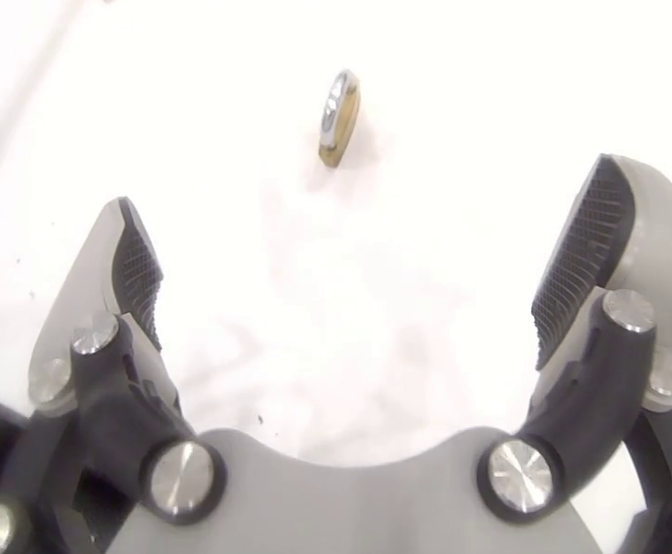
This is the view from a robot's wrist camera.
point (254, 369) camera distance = 10.4 inches.
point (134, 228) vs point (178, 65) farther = Point (178, 65).
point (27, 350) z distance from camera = 10.7 inches.
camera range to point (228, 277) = 10.2 inches.
